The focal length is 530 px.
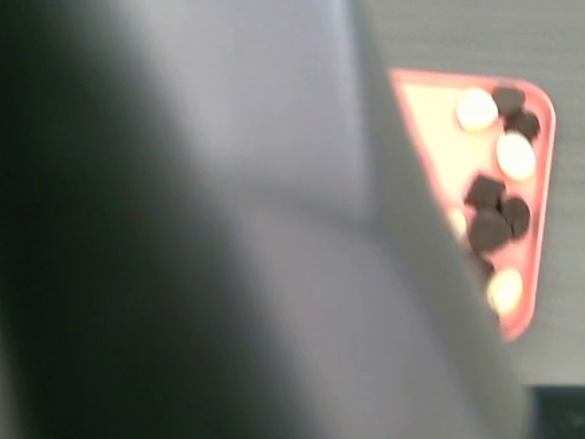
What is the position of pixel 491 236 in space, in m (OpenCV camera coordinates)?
(0.149, 0.013, 0.385)

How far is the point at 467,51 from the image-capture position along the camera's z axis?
0.46 m

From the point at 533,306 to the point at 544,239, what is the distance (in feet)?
0.18

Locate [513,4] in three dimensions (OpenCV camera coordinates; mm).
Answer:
(198, -192, 466)

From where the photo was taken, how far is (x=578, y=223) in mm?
388

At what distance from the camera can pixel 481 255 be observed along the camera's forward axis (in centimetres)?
38.4

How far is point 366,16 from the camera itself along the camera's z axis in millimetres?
496

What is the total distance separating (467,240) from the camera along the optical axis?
1.276ft

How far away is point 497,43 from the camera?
17.97 inches

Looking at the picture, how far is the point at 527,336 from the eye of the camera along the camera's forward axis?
0.37m

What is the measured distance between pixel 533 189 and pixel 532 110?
0.222 ft

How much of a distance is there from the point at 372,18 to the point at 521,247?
25.5cm

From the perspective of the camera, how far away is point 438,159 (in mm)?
429

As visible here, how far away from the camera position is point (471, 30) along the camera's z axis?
467 millimetres

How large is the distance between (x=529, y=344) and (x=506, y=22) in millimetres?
283

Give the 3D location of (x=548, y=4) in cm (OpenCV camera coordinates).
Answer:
(22.6, -19.0, 45.7)

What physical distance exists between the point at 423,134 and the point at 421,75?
0.06 m
